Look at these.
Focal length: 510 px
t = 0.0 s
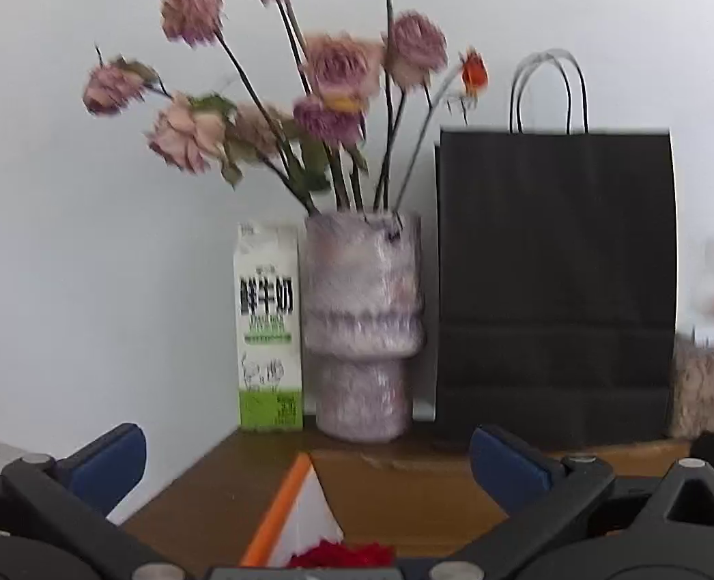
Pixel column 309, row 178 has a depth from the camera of 514mm.
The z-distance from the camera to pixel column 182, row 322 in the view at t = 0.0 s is 687mm.
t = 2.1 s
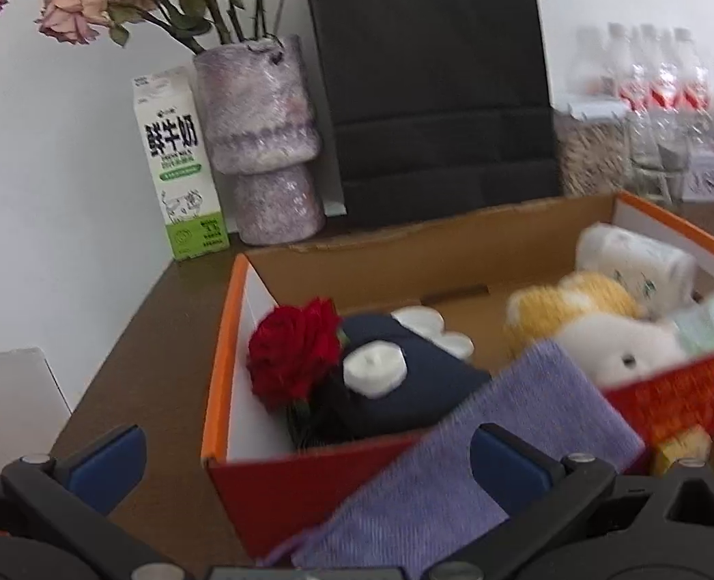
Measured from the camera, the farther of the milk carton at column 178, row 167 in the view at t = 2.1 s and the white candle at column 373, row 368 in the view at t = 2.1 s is the milk carton.
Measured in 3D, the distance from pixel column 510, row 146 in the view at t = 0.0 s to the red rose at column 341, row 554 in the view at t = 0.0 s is 434mm.
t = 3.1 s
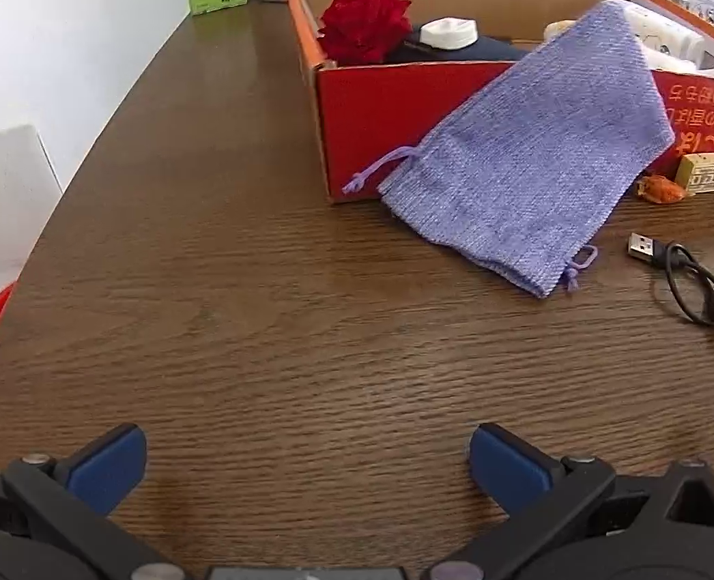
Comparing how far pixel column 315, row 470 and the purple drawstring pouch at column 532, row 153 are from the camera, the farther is the purple drawstring pouch at column 532, row 153.
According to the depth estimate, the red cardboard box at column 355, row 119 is 212mm from the camera.
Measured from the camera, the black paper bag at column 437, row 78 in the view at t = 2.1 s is 529mm away.
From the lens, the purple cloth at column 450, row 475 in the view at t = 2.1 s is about 181mm away.
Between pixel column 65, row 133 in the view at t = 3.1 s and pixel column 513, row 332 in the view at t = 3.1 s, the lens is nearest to pixel column 513, row 332 in the view at t = 3.1 s.
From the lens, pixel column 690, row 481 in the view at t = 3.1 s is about 80mm away.
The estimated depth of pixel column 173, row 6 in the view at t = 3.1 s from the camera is 627mm.
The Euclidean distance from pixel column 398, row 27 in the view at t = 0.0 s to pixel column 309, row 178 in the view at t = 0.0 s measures 179mm.
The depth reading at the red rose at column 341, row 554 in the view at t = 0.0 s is 189mm.
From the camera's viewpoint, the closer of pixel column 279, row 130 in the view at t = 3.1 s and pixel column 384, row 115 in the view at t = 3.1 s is pixel column 384, row 115 in the view at t = 3.1 s.
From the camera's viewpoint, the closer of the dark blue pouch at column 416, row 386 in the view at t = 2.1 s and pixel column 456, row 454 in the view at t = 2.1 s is pixel column 456, row 454 in the view at t = 2.1 s.
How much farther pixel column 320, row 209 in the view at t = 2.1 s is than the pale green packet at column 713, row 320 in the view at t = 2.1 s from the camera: 390mm.
